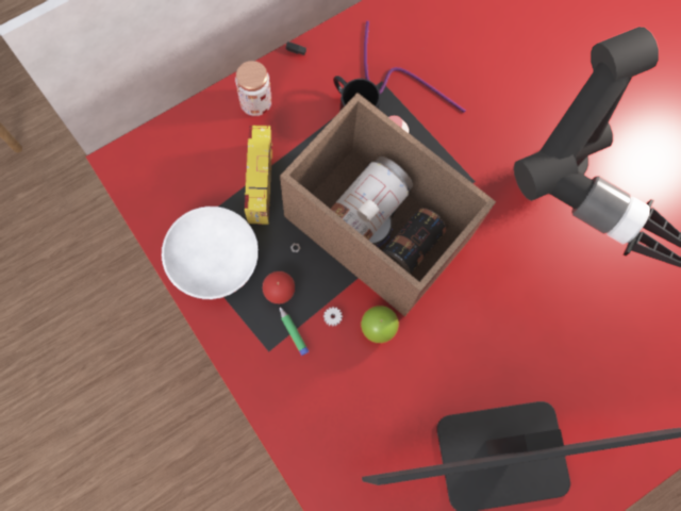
Range to the jar seen at (378, 190)? -> Depth: 1.39m.
Which sits in front relative to the camera, the point at (1, 46) or the marker seen at (294, 332)? -> The marker seen at (294, 332), it seems.
Along the optical axis, what's the offset from the point at (448, 495) to the point at (55, 244)? -> Just about 0.99m.
What's the camera's distance to the point at (507, 314)? -> The depth is 1.50m.
What distance separates the point at (526, 407) from the camera? -> Around 1.44m.
